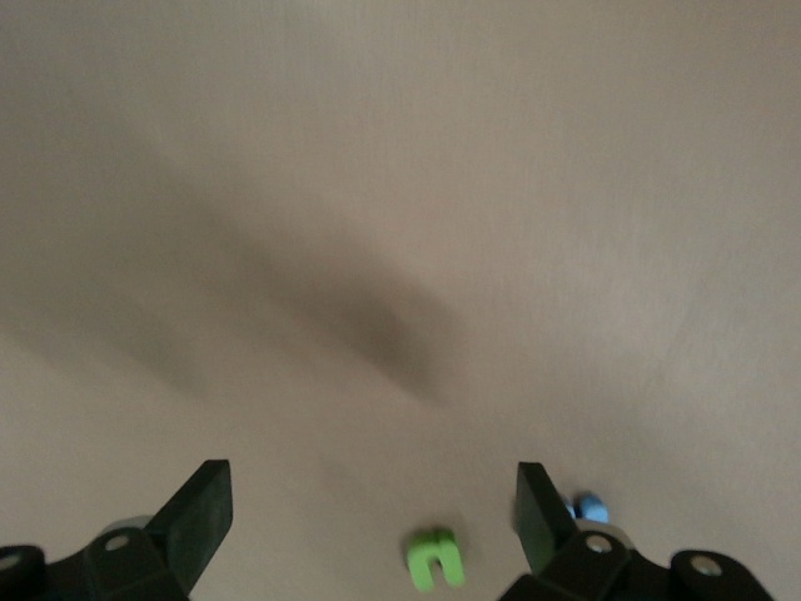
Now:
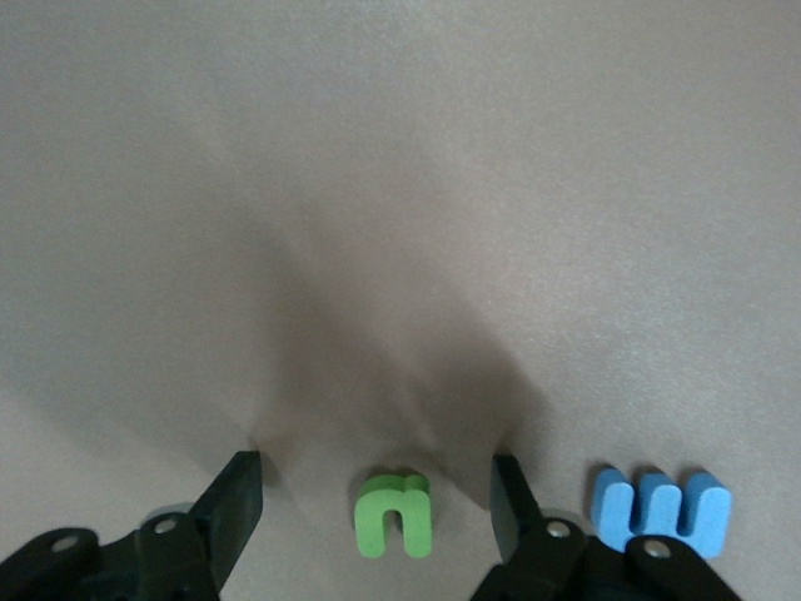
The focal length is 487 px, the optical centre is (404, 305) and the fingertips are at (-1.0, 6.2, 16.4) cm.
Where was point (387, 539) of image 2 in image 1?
[433, 577]
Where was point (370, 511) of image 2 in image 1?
[417, 559]
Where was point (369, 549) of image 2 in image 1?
[422, 585]
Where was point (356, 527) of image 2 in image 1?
[410, 572]
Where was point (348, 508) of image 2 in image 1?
[402, 560]
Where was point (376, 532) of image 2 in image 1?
[425, 573]
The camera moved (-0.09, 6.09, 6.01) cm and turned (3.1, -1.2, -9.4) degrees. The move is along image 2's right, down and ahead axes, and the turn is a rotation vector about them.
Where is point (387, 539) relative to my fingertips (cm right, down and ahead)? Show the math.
Same point in image 1: (433, 577)
Lens distortion: small
Corrected for the turn = (433, 577) rotated by (-3.1, 1.2, 9.4) degrees = (396, 615)
Disparity in y = 615 - 539 = 76 px
Pixels from centre = 615 - 305 = 310 px
Depth = (focal length * move down - pixels from centre * move ahead) / disparity = (487 * 6.09 - 310 * 6.01) / 76 = (2965.83 - 1863.1) / 76 = 1102.73 / 76 = 14.5 cm
Right of the camera = (x - centre x) * depth / focal length = (387 - 404) * 14.5 / 487 = -0.5 cm
Down from the camera = (y - centre y) * depth / focal length = (539 - 305) * 14.5 / 487 = 7.0 cm
From the fingertips = (right, down, depth) - fingertips = (-0.5, 7.0, 14.5) - (-1.0, 6.2, 16.4) = (0.5, 0.8, -1.9) cm
Between the fingers? yes
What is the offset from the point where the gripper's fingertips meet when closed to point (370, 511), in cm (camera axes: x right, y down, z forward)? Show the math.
Same point in image 1: (417, 559)
Lens distortion: small
Corrected for the turn = (417, 559) rotated by (-3.1, 1.2, 9.4) degrees = (383, 593)
Disparity in y = 593 - 511 = 82 px
Pixels from centre = 593 - 305 = 288 px
Depth = (focal length * move down - pixels from centre * move ahead) / disparity = (487 * 6.09 - 288 * 6.01) / 82 = (2965.83 - 1730.88) / 82 = 1234.95 / 82 = 15.1 cm
Right of the camera = (x - centre x) * depth / focal length = (370 - 404) * 15.1 / 487 = -1.1 cm
Down from the camera = (y - centre y) * depth / focal length = (511 - 305) * 15.1 / 487 = 6.4 cm
From the fingertips = (right, down, depth) - fingertips = (-1.1, 6.4, 15.1) - (-1.0, 6.2, 16.4) = (-0.1, 0.2, -1.3) cm
Between the fingers? yes
